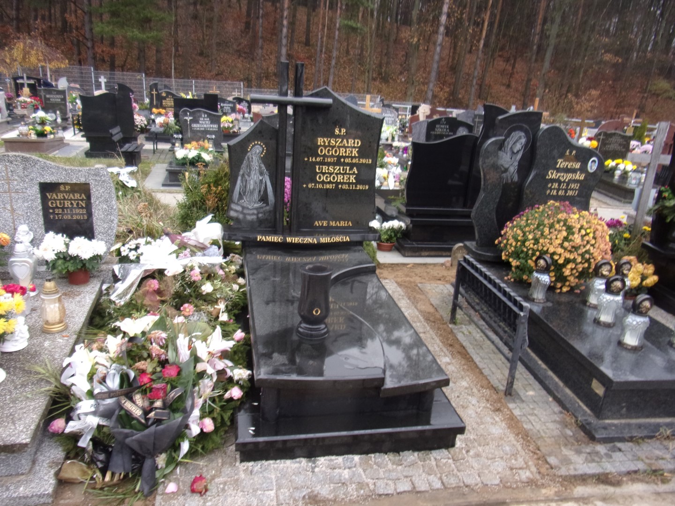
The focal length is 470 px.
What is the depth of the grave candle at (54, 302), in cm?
228.2
